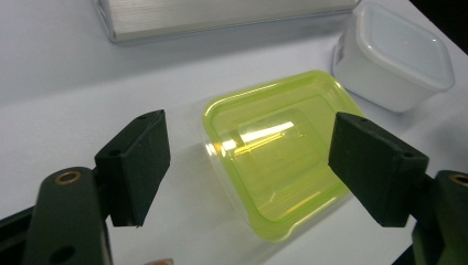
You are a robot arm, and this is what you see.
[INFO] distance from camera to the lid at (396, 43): 281 mm.
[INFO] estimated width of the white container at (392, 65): 131 mm.
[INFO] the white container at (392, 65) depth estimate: 259 mm.
